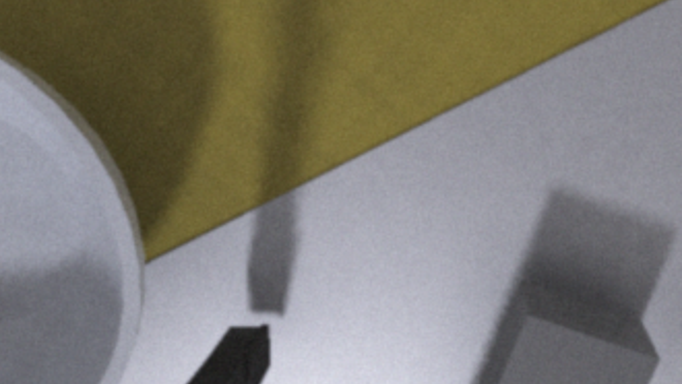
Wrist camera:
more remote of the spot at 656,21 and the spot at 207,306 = The spot at 207,306.
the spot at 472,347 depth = 19cm.
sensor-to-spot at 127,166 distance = 19cm.
